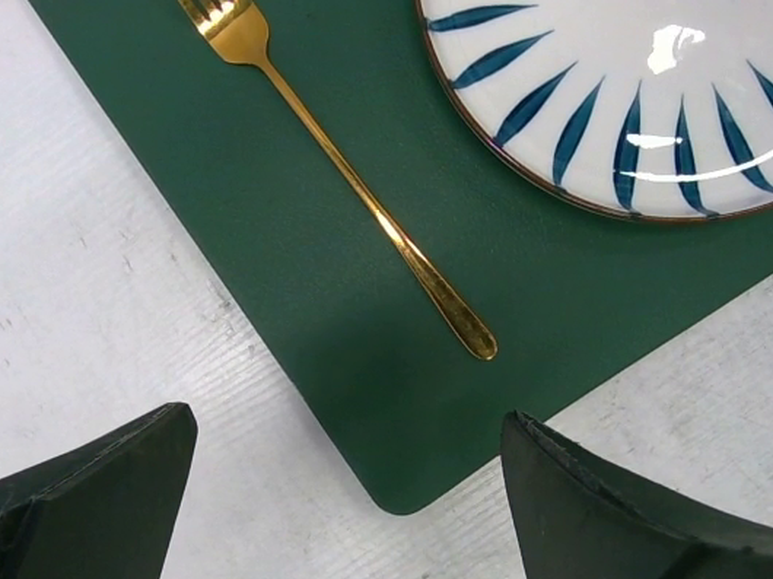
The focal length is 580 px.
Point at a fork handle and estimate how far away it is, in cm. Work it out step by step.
Location: (476, 336)
Edge pixels: (268, 60), (491, 357)
Size in pixels = √((491 − 268)² + (357 − 60)²) = 371 px
True size ≈ 15.1 cm
Depth = focal length × true size / size in pixels = 580 × 15.1 / 371 = 23.6 cm
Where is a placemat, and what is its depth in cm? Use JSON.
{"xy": [579, 290], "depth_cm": 23.4}
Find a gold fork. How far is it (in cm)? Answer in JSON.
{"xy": [232, 25], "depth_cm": 22.9}
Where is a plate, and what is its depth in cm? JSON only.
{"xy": [686, 110], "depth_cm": 22.1}
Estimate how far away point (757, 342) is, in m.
0.235
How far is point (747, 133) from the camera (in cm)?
21.9
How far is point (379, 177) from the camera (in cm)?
23.3
